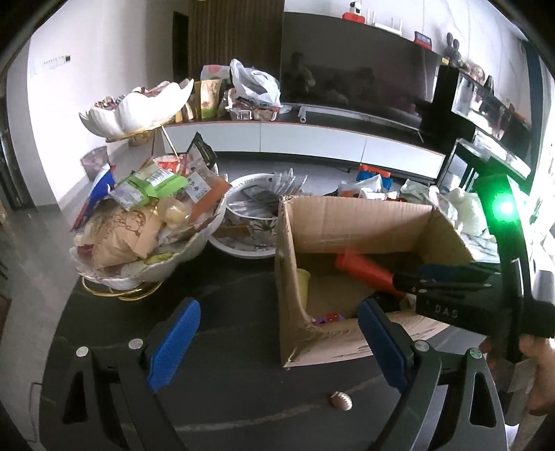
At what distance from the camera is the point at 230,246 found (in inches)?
14.03

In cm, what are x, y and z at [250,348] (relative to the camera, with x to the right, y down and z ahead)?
(-3.6, 14.1, 25.7)

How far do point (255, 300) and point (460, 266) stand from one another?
277mm

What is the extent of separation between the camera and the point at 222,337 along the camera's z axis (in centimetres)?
26.5

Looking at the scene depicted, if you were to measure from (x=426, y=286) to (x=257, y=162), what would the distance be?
60.16 inches

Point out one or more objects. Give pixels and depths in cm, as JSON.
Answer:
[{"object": "open cardboard box", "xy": [350, 219], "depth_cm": 24.4}, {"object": "small brown toy football", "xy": [341, 401], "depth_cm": 19.4}]

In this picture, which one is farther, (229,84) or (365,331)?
(229,84)

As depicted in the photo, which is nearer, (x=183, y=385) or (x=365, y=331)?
(x=365, y=331)

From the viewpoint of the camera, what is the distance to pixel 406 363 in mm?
61

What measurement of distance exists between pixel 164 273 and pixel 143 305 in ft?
0.389

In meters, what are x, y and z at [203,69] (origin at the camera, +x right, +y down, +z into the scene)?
(-0.536, -1.231, 1.098)

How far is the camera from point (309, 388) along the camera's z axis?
0.725ft

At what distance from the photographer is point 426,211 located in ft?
0.809

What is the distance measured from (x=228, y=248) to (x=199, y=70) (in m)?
1.563

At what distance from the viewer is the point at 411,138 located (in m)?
1.210

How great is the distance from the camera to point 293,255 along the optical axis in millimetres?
173

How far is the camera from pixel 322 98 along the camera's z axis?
1203 millimetres

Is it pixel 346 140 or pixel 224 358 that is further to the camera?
pixel 346 140
